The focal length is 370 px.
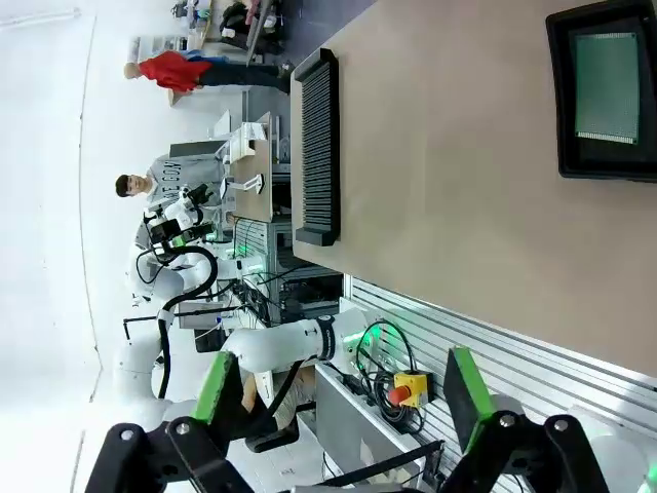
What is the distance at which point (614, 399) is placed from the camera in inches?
16.06

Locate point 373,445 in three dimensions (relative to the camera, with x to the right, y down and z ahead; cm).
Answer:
(12.5, 55.4, 97.0)

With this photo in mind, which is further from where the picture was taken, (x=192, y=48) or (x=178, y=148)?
(x=192, y=48)

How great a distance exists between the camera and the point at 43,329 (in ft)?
13.661

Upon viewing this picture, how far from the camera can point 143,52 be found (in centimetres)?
413.2

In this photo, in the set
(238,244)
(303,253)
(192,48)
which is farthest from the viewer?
(192,48)

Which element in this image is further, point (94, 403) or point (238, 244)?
point (94, 403)

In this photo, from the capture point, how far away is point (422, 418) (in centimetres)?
85.4

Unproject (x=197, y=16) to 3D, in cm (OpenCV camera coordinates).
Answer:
(-165.8, -296.7, 375.6)

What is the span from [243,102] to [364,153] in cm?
495.6

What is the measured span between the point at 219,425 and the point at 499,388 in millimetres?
676

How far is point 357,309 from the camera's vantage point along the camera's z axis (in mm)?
1099

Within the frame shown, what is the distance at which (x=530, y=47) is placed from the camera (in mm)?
365

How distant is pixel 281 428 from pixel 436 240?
94.94 inches

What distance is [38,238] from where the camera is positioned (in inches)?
156.20

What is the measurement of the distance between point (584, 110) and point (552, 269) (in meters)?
0.188

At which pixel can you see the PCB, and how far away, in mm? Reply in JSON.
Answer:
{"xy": [605, 87], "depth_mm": 278}

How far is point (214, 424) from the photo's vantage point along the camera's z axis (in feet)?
0.337
